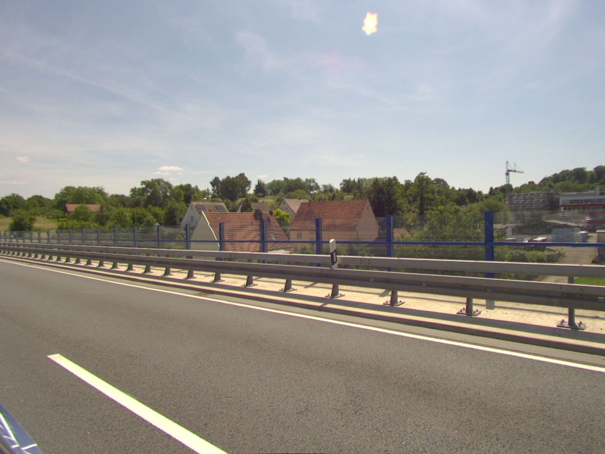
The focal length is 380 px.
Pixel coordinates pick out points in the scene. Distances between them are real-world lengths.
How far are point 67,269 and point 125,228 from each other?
206 feet

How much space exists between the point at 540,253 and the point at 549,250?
48.0 ft

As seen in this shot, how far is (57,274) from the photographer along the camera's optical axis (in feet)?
48.0

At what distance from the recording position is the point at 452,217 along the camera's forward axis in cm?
3884

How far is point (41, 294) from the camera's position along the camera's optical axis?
941 cm

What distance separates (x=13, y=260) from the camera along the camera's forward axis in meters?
22.4

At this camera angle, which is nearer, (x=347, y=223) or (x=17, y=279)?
(x=17, y=279)

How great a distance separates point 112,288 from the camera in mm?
10392

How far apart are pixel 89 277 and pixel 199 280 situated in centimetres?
528

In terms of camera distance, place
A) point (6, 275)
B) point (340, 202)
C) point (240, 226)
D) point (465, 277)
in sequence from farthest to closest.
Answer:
point (340, 202), point (240, 226), point (6, 275), point (465, 277)

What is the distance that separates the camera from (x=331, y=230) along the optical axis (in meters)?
68.1

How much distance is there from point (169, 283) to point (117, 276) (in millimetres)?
3017

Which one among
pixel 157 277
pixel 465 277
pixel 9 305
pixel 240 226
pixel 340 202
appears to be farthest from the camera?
pixel 340 202

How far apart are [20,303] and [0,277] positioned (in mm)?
7217

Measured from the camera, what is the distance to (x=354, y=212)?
67945mm

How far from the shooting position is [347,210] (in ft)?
227

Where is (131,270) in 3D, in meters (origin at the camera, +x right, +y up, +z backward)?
(-6.31, -1.55, -13.84)

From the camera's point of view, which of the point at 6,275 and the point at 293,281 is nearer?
the point at 293,281

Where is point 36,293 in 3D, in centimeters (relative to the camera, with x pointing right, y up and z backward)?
(-690, -166, -972)

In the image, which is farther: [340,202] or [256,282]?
[340,202]

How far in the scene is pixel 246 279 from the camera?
9464 millimetres

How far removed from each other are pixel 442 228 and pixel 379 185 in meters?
41.8

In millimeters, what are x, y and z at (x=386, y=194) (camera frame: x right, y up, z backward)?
(16916, 6396, -75993)
